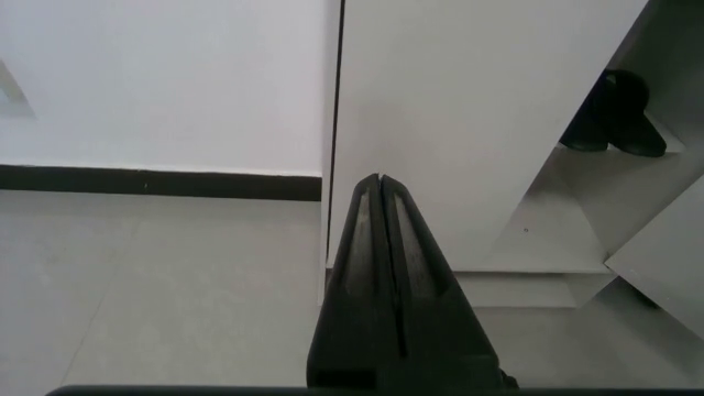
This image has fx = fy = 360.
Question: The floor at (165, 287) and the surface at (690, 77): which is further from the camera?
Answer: The floor at (165, 287) sits farther back.

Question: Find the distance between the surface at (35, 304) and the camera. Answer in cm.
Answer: It's about 67.6 cm away.

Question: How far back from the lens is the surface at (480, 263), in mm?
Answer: 606 mm from the camera.

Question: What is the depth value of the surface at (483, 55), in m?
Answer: Approximately 0.339 m.

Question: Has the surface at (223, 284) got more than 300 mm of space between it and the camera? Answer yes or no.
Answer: Yes

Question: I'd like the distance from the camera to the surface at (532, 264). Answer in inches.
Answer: 25.4 in.

